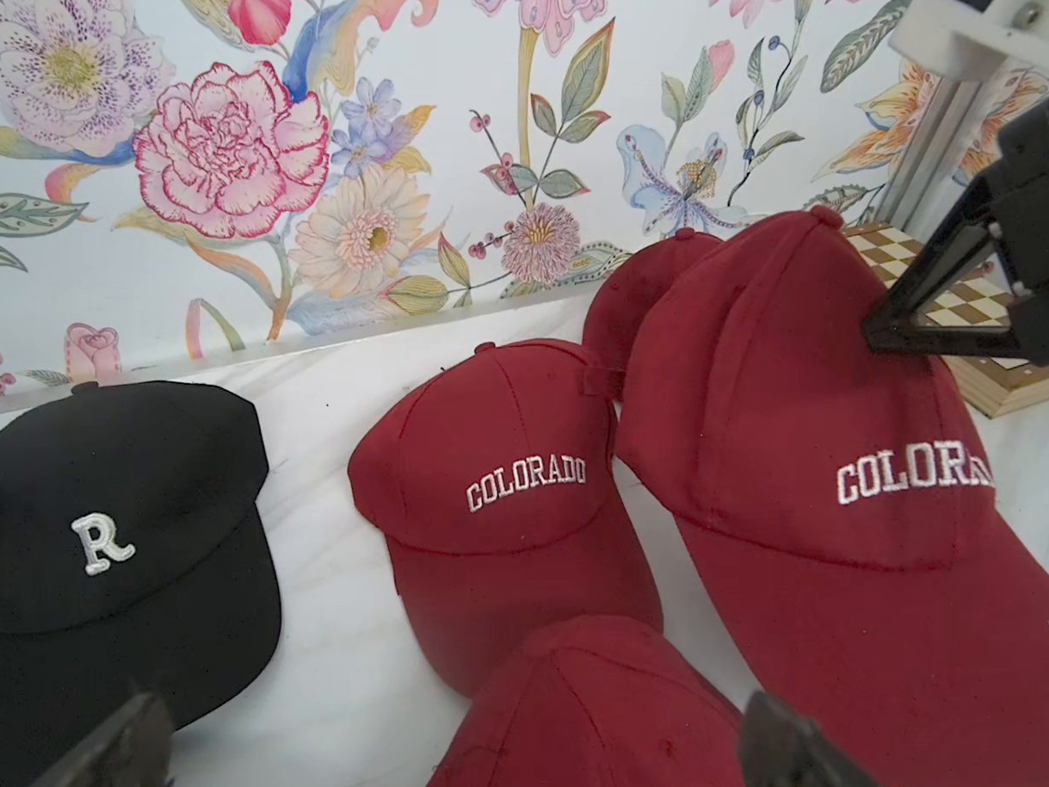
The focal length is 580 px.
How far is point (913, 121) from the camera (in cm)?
66.8
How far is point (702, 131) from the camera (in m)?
0.598
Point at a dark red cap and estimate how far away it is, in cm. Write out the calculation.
Pixel: (484, 490)
Opposite edges: (389, 550), (611, 472)
Apparent size = √((611 − 389)² + (550 − 472)²) = 235 px
Physical size ≈ 15.5 cm
Depth = focal length × physical size ÷ apparent size = 580 × 15.5 ÷ 235 = 38.3 cm
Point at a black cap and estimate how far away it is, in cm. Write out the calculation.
Pixel: (100, 569)
Opposite edges: (53, 403), (162, 697)
Apparent size = √((162 − 53)² + (697 − 403)²) = 314 px
Physical size ≈ 17.9 cm
Depth = focal length × physical size ÷ apparent size = 580 × 17.9 ÷ 314 = 33.1 cm
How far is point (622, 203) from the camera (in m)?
0.619
